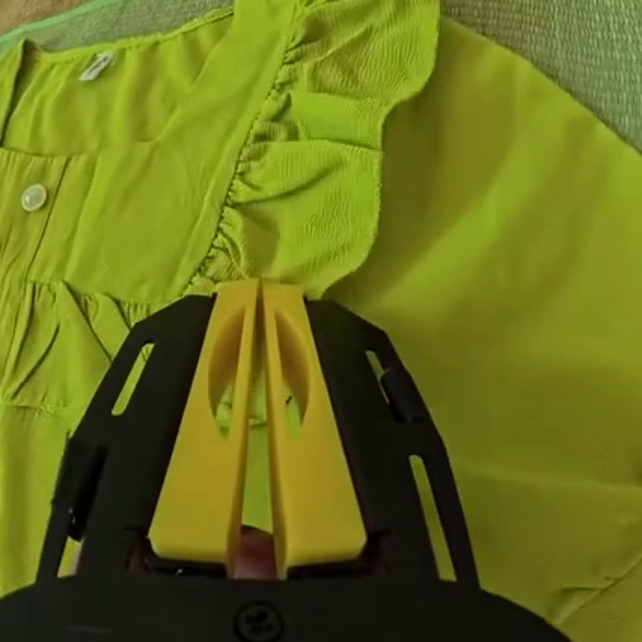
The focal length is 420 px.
> camera to pixel <519, 302> distance pls
A rough figure will do.
Around 189mm.
> Quick one: depth of pixel <579, 177>? A rough figure will do.
Around 193mm.
> Camera-to-pixel <403, 308> range? A rough figure will do.
Around 200mm.
> Find the depth of pixel <416, 39>. A rough figure will do.
Around 209mm.
> I'd like the distance from the camera to pixel <68, 14>. A rough figure will do.
Around 377mm.
